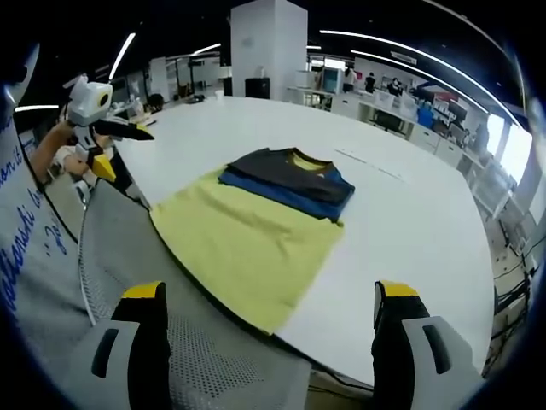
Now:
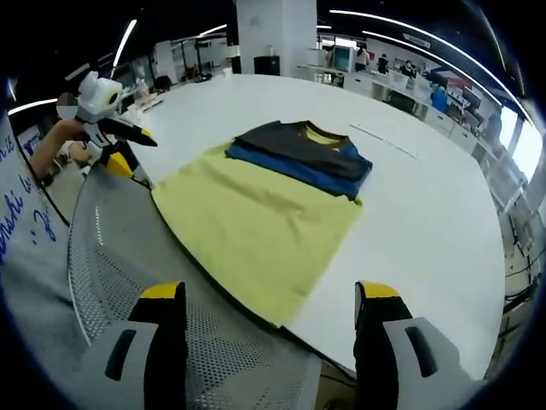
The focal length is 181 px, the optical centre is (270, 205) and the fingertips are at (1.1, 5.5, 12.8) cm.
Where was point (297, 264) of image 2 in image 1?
[285, 280]
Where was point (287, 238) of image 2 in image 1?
[276, 258]
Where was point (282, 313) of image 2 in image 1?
[273, 322]
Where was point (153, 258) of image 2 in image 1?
[152, 274]
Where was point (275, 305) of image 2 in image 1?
[265, 315]
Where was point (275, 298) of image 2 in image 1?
[266, 310]
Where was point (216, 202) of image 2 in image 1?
[210, 225]
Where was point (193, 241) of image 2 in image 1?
[190, 259]
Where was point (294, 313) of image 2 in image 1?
[283, 322]
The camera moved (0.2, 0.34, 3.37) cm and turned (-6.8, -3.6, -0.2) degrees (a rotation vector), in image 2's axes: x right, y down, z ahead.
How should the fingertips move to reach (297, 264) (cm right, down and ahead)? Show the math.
Same point in image 1: (285, 280)
Lens distortion: small
Corrected for the turn = (285, 280) rotated by (6.8, 3.6, 0.2) degrees = (295, 256)
Parallax in y = 256 - 264 = -8 px, too small to triangulate
Depth by eye ≈ 23.2 cm
Right of the camera ≈ 3.7 cm
Down from the camera ≈ 7.9 cm
From the fingertips = (right, down, depth) - fingertips = (3.7, 7.9, 23.2) - (1.1, 5.5, 12.8) = (2.6, 2.4, 10.4) cm
Would the fingertips close on that exact spot? no
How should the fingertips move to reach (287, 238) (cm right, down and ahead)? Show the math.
Same point in image 1: (276, 258)
Lens distortion: small
Corrected for the turn = (276, 258) rotated by (6.8, 3.6, 0.2) degrees = (287, 236)
Parallax in y = 236 - 238 = -2 px, too small to triangulate
Depth by eye ≈ 26.0 cm
Right of the camera ≈ 2.6 cm
Down from the camera ≈ 4.9 cm
From the fingertips = (right, down, depth) - fingertips = (2.6, 4.9, 26.0) - (1.1, 5.5, 12.8) = (1.5, -0.6, 13.2) cm
Would the fingertips close on that exact spot? no
